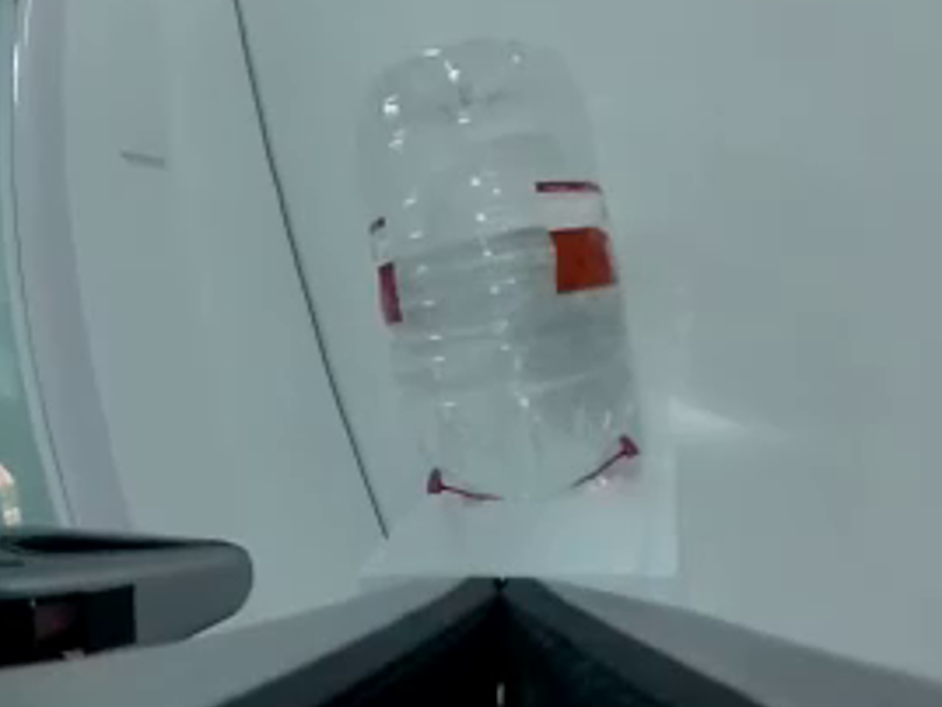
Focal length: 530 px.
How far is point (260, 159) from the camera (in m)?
0.783
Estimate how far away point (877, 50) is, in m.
0.545
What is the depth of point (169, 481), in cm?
74.5
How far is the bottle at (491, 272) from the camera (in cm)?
50.5
